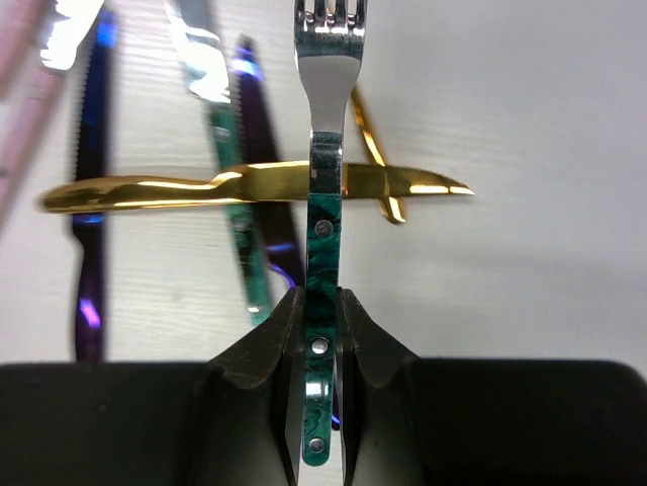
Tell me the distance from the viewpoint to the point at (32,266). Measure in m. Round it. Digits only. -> 0.22
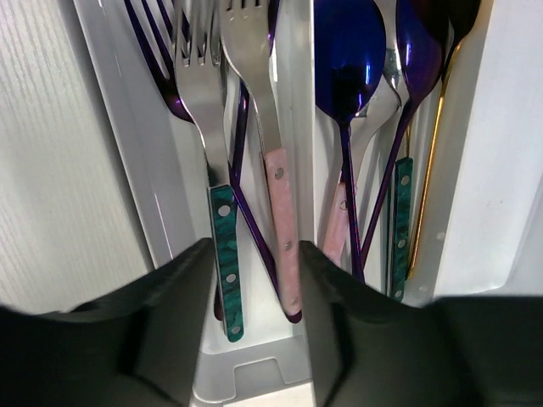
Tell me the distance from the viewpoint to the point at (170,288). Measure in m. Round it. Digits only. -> 0.09
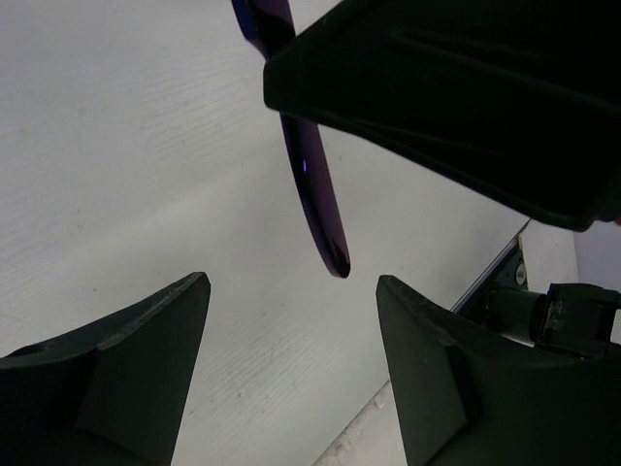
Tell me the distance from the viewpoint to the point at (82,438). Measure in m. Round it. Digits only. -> 0.07
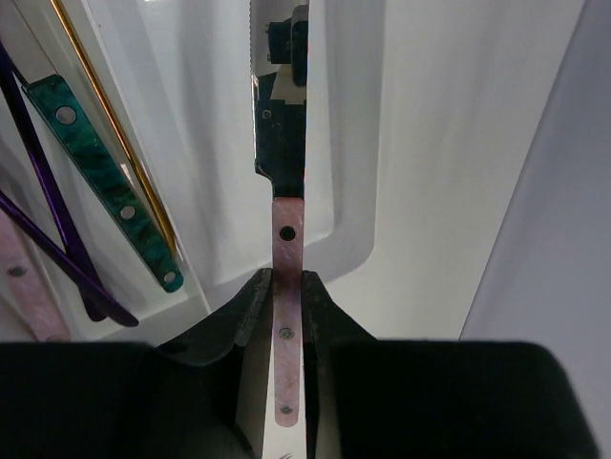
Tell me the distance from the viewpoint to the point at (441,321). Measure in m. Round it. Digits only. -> 0.44
